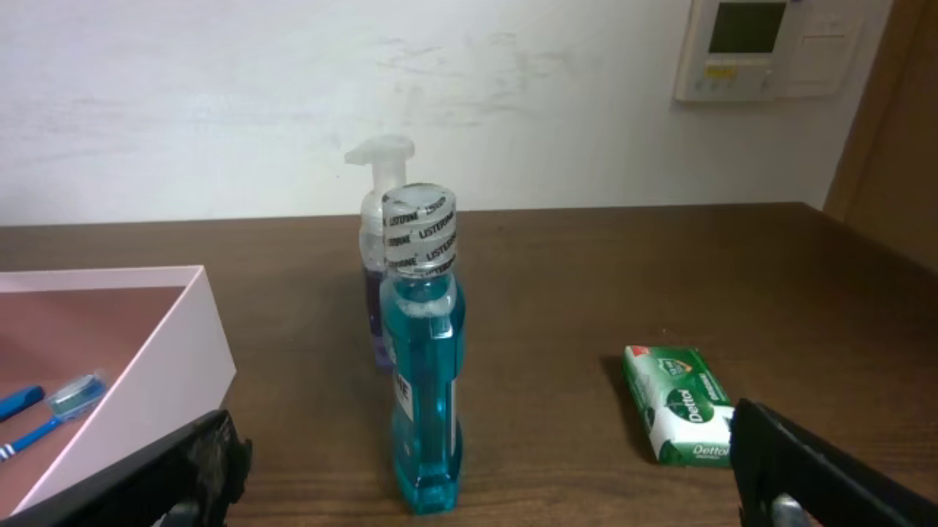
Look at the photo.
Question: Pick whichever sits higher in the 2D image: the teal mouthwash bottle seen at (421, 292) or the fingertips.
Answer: The teal mouthwash bottle seen at (421, 292) is higher in the 2D image.

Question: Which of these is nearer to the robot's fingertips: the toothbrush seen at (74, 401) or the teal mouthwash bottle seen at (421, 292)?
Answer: Checking the toothbrush seen at (74, 401) against the teal mouthwash bottle seen at (421, 292), the one nearer my gripper is the teal mouthwash bottle.

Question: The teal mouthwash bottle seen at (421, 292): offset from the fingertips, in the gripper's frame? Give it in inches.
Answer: In the tool frame, the offset from the fingertips to the teal mouthwash bottle seen at (421, 292) is 0.8 inches left, 1.0 inches down and 4.3 inches forward.

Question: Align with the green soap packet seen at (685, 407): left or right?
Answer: To center on the green soap packet seen at (685, 407), the arm must translate right.

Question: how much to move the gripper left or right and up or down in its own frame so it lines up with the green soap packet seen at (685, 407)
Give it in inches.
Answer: The alignment correction needed for the green soap packet seen at (685, 407) in the tool frame is 5.3 inches right and 5.1 inches down.

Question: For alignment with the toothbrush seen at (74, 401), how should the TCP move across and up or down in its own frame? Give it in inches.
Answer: Aligning the claw with the toothbrush seen at (74, 401) in the gripper's own frame takes 10.3 inches left and 5.7 inches down.

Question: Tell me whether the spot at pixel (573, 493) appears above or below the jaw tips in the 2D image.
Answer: The spot at pixel (573, 493) appears below the jaw tips in the 2D image.

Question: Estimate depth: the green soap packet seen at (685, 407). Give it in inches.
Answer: The green soap packet seen at (685, 407) sits 11.4 inches from the camera.

